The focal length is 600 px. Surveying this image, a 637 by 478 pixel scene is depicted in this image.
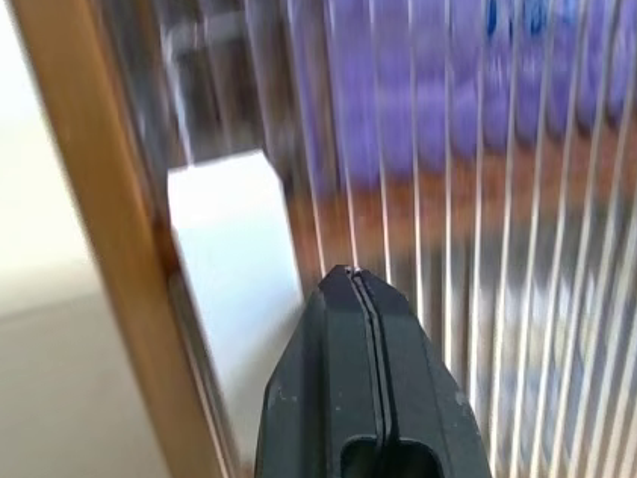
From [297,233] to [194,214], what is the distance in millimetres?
28

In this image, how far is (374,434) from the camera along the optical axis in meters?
0.067

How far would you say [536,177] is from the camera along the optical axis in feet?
0.389

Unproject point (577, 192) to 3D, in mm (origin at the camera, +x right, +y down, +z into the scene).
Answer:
(53, -9, 121)

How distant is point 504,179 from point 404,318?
0.045 meters

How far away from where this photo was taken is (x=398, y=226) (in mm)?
115

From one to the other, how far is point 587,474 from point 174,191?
137mm

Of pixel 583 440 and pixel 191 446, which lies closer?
pixel 191 446

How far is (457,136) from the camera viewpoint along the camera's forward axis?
11.1cm

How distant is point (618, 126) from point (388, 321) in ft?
0.226

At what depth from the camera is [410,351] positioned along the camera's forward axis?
80 millimetres

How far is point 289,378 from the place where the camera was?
7.6cm

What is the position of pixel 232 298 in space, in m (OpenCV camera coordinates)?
(-0.013, 0.009, 0.092)

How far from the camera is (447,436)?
69mm

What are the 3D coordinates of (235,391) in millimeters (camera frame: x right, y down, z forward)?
(-14, 25, 97)

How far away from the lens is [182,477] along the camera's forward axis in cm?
11.3

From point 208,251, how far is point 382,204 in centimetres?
3.8

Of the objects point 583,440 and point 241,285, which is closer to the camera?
point 241,285

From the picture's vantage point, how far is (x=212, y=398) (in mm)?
109

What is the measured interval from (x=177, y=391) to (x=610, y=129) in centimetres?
9.7

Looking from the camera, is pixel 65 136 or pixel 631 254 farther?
pixel 631 254
